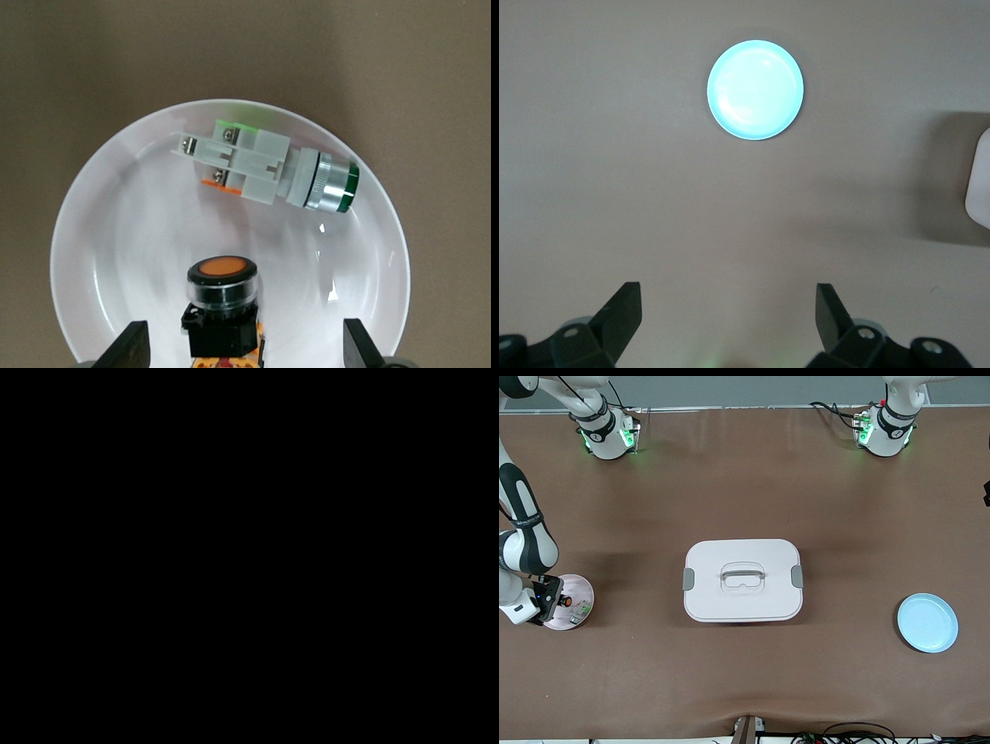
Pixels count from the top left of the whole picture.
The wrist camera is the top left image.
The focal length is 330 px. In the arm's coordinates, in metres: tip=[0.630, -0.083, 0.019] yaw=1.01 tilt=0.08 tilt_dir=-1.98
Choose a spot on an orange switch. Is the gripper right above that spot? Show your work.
Orange switch: at (223, 327)
Where the gripper would land: (246, 325)
Gap right in the picture ≈ -0.010 m
Gap up in the picture ≈ 0.002 m
Picture right, in the arm's axes = (cos(yaw), sin(yaw)) = (cos(1.01), sin(1.01)) = (0.532, 0.847)
Picture up, in the arm's axes = (-sin(yaw), cos(yaw)) = (-0.847, 0.532)
Move = gap right * picture right + gap up * picture up = -0.010 * (0.532, 0.847) + 0.002 * (-0.847, 0.532) = (-0.007, -0.007) m
Goal = tip + move = (0.630, -0.083) + (-0.007, -0.007) = (0.623, -0.090) m
Length of the move = sqrt((-0.007)^2 + (-0.007)^2) = 0.010 m
Lined up (within 0.02 m)? 0.010 < 0.02, so yes
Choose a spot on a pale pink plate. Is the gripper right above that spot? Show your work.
Pale pink plate: at (97, 187)
Where the gripper would land: (246, 325)
Gap right in the picture ≈ -0.079 m
Gap up in the picture ≈ 0.069 m
Picture right, in the arm's axes = (cos(yaw), sin(yaw)) = (cos(1.01), sin(1.01)) = (0.532, 0.847)
Picture up, in the arm's axes = (-sin(yaw), cos(yaw)) = (-0.847, 0.532)
Move = gap right * picture right + gap up * picture up = -0.079 * (0.532, 0.847) + 0.069 * (-0.847, 0.532) = (-0.100, -0.030) m
Goal = tip + move = (0.630, -0.083) + (-0.100, -0.030) = (0.530, -0.113) m
Length of the move = sqrt((-0.100)^2 + (-0.030)^2) = 0.104 m
Lined up (within 0.02 m)? 0.104 >= 0.02, so no
